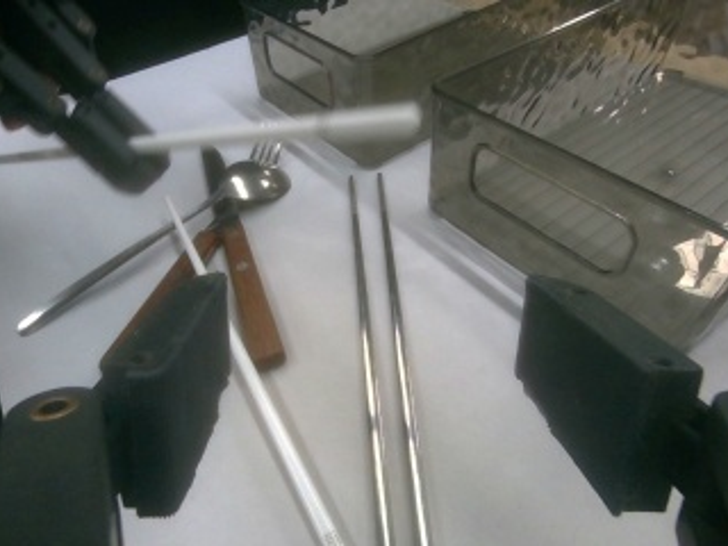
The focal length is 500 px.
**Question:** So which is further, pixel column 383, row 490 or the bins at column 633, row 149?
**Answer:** The bins at column 633, row 149, it's more distant.

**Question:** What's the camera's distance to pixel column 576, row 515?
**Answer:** The depth is 0.181 m.

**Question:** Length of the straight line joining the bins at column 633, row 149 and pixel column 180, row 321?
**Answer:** That's roughly 0.335 m.

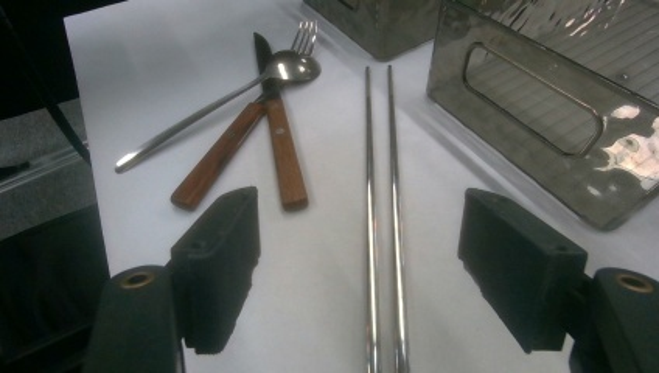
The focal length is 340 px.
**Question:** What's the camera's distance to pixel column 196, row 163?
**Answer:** The depth is 0.238 m.

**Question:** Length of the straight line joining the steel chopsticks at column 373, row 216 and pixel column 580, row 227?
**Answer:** That's roughly 0.115 m.

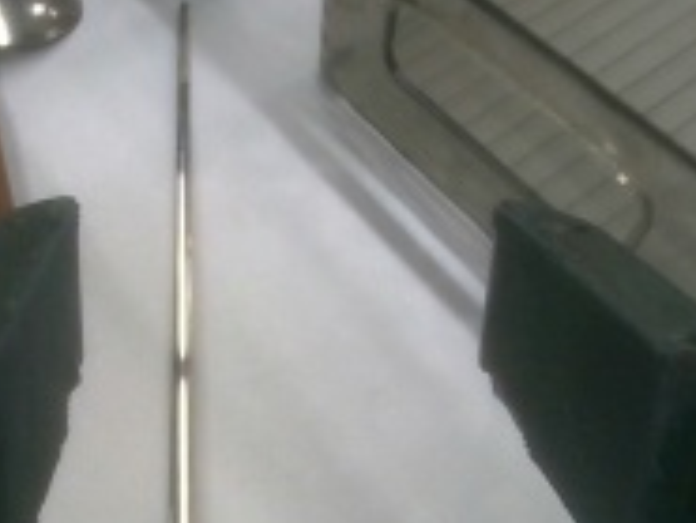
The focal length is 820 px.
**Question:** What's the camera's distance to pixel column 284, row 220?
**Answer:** The depth is 0.247 m.

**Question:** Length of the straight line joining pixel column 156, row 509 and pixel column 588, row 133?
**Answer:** That's roughly 0.135 m.

